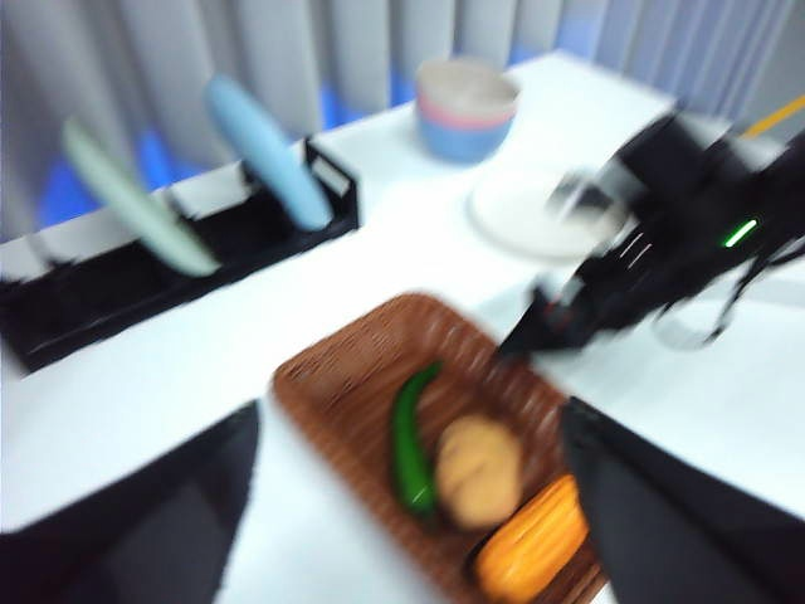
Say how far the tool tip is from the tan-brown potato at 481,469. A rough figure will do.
0.33 metres.

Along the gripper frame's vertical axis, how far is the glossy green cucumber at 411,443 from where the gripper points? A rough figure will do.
0.22 metres down.

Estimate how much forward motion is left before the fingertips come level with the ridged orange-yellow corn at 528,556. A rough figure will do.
0.20 metres.

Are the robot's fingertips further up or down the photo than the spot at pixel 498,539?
Up.

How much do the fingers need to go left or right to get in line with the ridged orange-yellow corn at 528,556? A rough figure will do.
0.08 metres to the right.

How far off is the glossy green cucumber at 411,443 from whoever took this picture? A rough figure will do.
0.50 metres.

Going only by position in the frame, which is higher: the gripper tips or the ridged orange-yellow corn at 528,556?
The gripper tips.

